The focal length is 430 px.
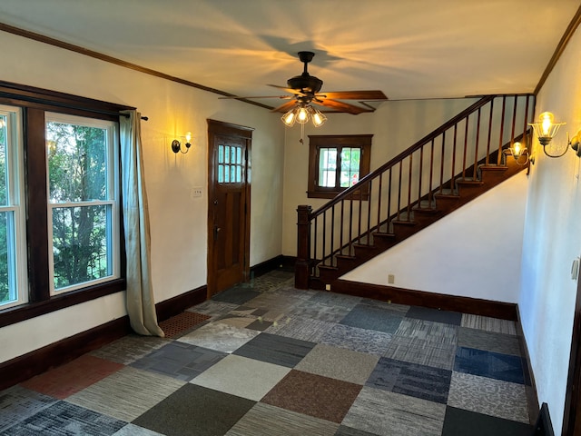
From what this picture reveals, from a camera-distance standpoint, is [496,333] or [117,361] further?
[496,333]

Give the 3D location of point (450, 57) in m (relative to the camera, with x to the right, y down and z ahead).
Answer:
(1.29, -1.29, 3.42)

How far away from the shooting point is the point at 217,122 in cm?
513

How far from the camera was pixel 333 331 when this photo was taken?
433cm

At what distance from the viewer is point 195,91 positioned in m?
4.77

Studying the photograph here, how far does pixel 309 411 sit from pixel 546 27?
2.93m

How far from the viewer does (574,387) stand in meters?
1.92

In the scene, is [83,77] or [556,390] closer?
[556,390]

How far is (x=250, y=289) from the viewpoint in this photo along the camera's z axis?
226 inches

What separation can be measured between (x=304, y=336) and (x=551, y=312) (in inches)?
87.2

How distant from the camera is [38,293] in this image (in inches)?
129

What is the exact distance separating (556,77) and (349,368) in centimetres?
281

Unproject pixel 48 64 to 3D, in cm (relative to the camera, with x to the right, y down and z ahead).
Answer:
(-183, -116, 322)

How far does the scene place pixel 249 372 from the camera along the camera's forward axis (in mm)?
3424

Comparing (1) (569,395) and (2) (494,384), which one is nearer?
(1) (569,395)

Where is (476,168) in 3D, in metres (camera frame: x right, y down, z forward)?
(2.14, -0.57, 4.89)

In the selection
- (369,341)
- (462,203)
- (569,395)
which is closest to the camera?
(569,395)

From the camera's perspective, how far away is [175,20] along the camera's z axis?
2709 millimetres

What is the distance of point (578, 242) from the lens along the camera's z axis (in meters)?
2.12

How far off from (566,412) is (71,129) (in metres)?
3.83

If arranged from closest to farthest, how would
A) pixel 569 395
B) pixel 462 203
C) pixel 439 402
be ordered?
pixel 569 395 < pixel 439 402 < pixel 462 203

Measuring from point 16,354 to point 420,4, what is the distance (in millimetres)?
3594

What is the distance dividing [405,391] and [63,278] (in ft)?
9.52
